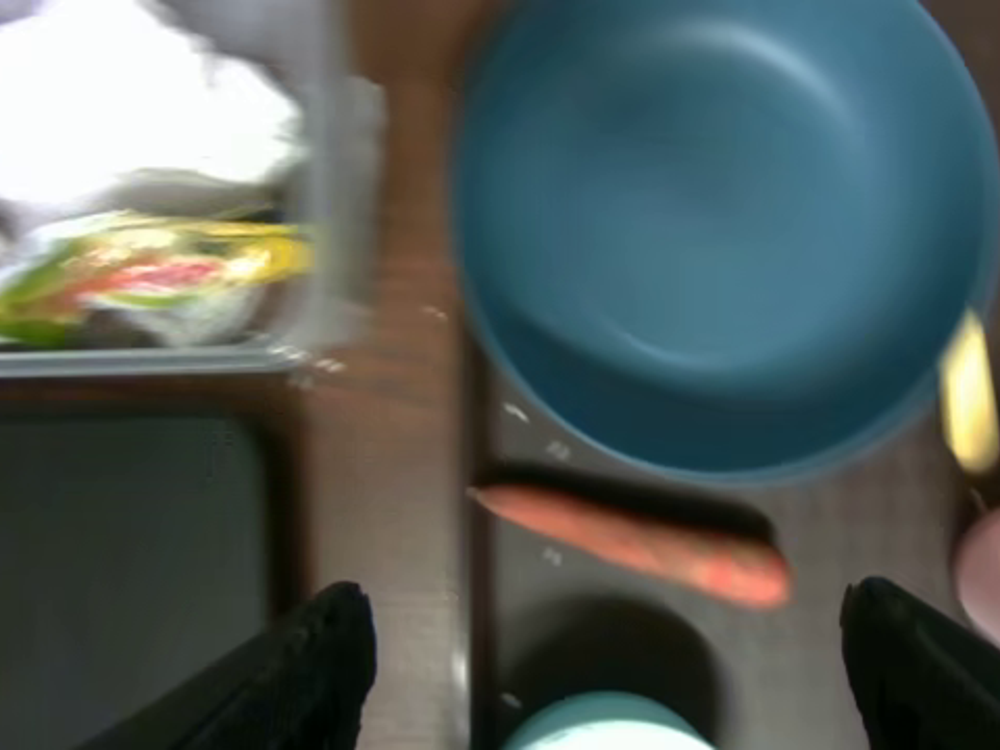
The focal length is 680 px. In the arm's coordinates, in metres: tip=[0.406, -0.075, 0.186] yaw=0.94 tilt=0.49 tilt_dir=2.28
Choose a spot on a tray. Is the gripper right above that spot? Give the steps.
Tray: at (578, 626)
Where the gripper would land: (545, 465)
Offset right in the image ≈ 0.014 m
Offset up in the image ≈ -0.069 m
Image right, in the arm's axes = (cos(yaw), sin(yaw)) = (cos(0.94), sin(0.94)) = (0.590, 0.808)
Image up, in the arm's axes = (-sin(yaw), cos(yaw)) = (-0.808, 0.590)
Move = offset right × image right + offset up × image up = 0.014 × (0.590, 0.808) + (-0.069) × (-0.808, 0.590) = (0.064, -0.029) m
New position = tip + move = (0.406, -0.075) + (0.064, -0.029) = (0.470, -0.104) m
Distance to move = √(0.064² + (-0.029)²) = 0.070 m
Lined up (within 0.02 m)? 0.070 ≥ 0.02, so no
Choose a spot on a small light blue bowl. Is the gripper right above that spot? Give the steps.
Small light blue bowl: at (594, 719)
Where the gripper would land: (545, 465)
Offset right in the image ≈ 0.018 m
Offset up in the image ≈ -0.089 m
Image right, in the arm's axes = (cos(yaw), sin(yaw)) = (cos(0.94), sin(0.94)) = (0.590, 0.808)
Image up, in the arm's axes = (-sin(yaw), cos(yaw)) = (-0.808, 0.590)
Move = offset right × image right + offset up × image up = 0.018 × (0.590, 0.808) + (-0.089) × (-0.808, 0.590) = (0.083, -0.038) m
New position = tip + move = (0.406, -0.075) + (0.083, -0.038) = (0.489, -0.113) m
Distance to move = √(0.083² + (-0.038)²) = 0.091 m
Lined up (within 0.02 m)? 0.091 ≥ 0.02, so no
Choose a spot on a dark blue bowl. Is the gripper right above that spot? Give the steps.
Dark blue bowl: at (730, 194)
Where the gripper would land: (545, 465)
Offset right in the image ≈ 0.077 m
Offset up in the image ≈ 0.115 m
Image right, in the arm's axes = (cos(yaw), sin(yaw)) = (cos(0.94), sin(0.94)) = (0.590, 0.808)
Image up, in the arm's axes = (-sin(yaw), cos(yaw)) = (-0.808, 0.590)
Move = offset right × image right + offset up × image up = 0.077 × (0.590, 0.808) + 0.115 × (-0.808, 0.590) = (-0.047, 0.130) m
New position = tip + move = (0.406, -0.075) + (-0.047, 0.130) = (0.359, 0.055) m
Distance to move = √((-0.047)² + 0.130²) = 0.138 m
Lined up (within 0.02 m)? 0.138 ≥ 0.02, so no
